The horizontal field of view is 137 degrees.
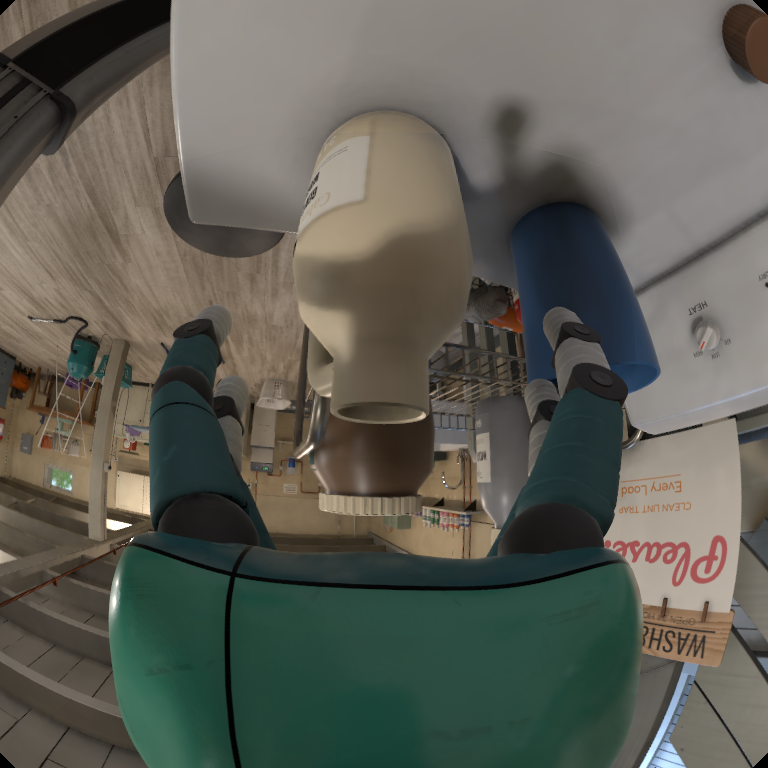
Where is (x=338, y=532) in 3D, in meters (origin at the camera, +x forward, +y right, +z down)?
(4.918, -0.757, 2.470)

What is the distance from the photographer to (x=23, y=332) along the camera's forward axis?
207.7 centimetres

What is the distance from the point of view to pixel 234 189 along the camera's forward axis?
0.211 metres

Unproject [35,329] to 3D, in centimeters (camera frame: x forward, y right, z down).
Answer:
(206.6, -399.5, -62.5)

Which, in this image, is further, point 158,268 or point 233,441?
point 158,268

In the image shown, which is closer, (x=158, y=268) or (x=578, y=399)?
(x=578, y=399)

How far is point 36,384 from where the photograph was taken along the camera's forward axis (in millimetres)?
3176

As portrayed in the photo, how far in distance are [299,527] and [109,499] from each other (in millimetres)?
3380

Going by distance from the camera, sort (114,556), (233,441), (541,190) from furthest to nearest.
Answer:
(114,556) > (541,190) > (233,441)

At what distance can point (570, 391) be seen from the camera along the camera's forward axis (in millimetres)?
73

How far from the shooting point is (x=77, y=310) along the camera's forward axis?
1883mm

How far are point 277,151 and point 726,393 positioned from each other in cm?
51.7

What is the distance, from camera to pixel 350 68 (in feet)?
0.403

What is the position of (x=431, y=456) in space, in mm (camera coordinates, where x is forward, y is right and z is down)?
(432, 66, 100)

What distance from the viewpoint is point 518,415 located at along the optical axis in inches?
20.73

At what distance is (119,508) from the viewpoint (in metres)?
3.749

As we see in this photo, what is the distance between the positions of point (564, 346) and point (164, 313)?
2.779 metres

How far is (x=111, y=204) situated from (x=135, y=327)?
5.358 feet

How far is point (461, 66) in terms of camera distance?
0.118m

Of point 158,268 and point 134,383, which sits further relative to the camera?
point 134,383

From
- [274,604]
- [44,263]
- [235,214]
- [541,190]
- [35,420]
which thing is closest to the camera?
[274,604]

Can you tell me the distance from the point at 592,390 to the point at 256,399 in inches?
195.78

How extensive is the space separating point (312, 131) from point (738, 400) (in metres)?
0.511
